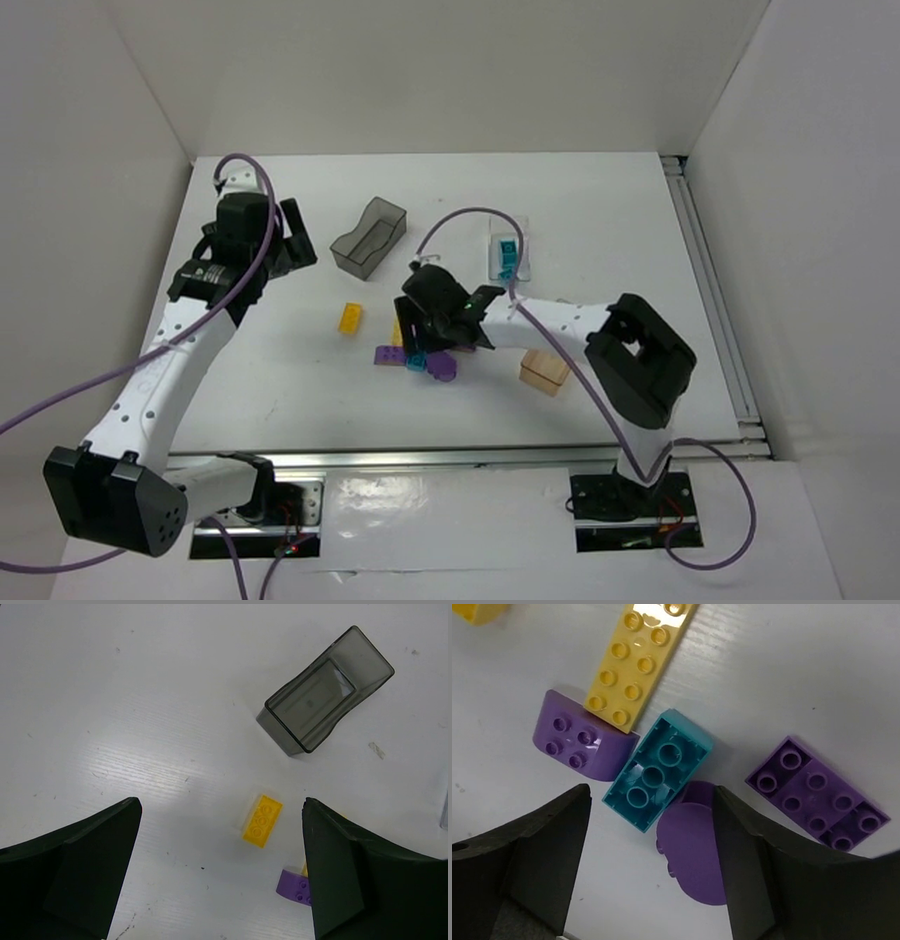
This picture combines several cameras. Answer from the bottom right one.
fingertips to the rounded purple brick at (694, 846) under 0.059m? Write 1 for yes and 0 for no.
1
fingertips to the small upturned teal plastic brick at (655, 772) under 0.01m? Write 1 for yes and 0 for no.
0
